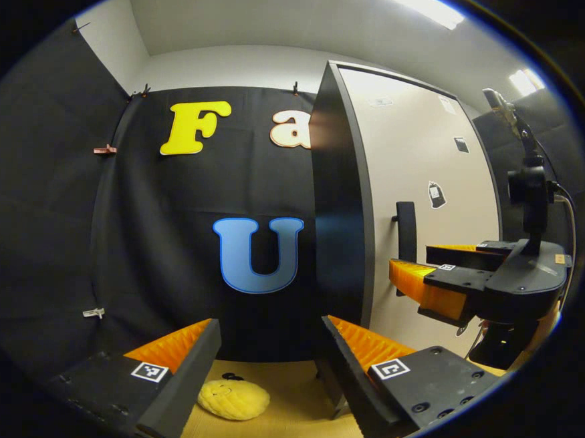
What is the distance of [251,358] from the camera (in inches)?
26.44

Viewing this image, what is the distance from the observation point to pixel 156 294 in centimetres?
62.1

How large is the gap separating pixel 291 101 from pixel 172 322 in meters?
1.24

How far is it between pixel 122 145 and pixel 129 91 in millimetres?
462

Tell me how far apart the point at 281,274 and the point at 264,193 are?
346mm

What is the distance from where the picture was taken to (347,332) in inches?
4.67

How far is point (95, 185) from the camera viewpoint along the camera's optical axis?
1.828 feet

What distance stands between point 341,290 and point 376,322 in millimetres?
114

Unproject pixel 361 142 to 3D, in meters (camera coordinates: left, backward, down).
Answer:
(-0.115, -0.315, -0.139)

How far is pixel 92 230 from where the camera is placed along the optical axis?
53.5 centimetres

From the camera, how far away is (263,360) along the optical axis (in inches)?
26.80

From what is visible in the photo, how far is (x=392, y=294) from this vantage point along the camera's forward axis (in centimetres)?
28.7

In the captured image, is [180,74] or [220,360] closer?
[220,360]

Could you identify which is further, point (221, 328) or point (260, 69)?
point (260, 69)

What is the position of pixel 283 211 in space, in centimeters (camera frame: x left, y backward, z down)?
(3.4, -78.6, -2.9)

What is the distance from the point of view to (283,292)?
73.7 centimetres

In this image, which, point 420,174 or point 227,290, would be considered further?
point 227,290
